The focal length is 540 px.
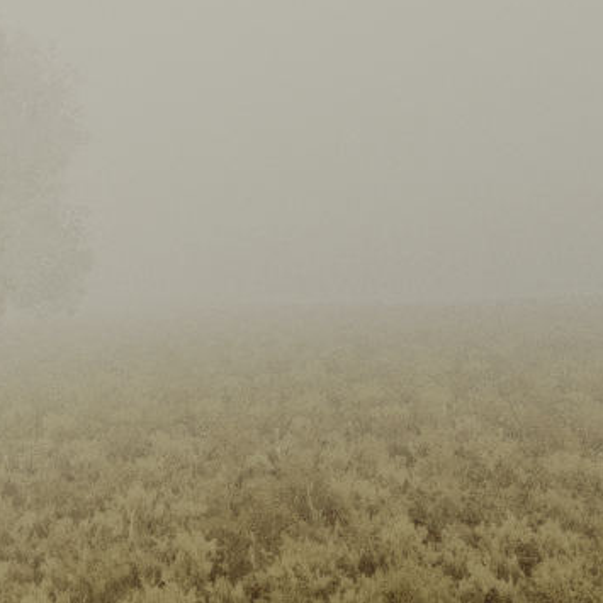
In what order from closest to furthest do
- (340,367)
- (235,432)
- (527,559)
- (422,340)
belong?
(527,559)
(235,432)
(340,367)
(422,340)

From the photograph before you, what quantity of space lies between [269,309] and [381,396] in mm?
32379

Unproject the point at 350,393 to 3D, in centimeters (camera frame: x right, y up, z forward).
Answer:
(94, -195, 1160)

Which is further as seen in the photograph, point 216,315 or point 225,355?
point 216,315

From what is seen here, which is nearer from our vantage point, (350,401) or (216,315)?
(350,401)

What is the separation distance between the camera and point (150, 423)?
31.3ft

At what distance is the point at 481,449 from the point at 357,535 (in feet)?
9.56

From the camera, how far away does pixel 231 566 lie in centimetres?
528

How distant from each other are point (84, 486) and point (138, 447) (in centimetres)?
124

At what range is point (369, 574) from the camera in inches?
219

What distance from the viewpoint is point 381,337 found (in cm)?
2269

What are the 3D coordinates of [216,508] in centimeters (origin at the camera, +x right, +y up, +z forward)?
(-107, -258, 653)

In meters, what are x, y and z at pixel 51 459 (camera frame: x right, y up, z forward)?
(-3.94, -2.51, 7.95)

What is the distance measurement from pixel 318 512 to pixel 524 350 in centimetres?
1281

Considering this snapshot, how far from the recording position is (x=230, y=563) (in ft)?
17.4

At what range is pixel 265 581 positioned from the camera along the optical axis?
4958mm

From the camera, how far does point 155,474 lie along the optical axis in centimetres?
694

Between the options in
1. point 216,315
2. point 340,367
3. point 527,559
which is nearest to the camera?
point 527,559

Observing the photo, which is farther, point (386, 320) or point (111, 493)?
point (386, 320)

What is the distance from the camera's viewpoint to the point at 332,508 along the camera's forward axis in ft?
23.4

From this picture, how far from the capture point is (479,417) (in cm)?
1020

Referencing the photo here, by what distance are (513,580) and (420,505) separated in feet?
5.17

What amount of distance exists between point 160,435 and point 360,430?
374cm
